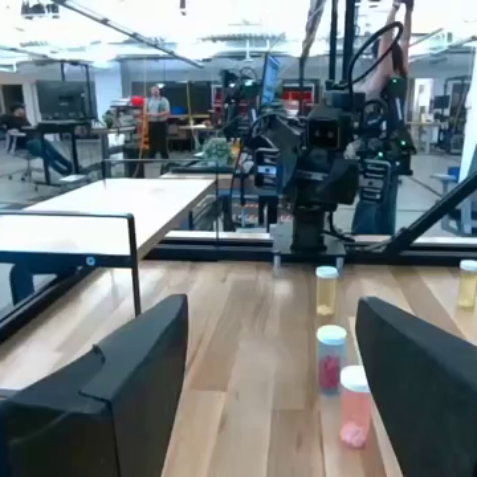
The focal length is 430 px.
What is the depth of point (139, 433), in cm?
6.8
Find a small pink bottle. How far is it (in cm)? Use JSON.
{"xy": [354, 418], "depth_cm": 33.7}
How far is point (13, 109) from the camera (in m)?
4.385
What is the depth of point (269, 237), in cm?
84.2
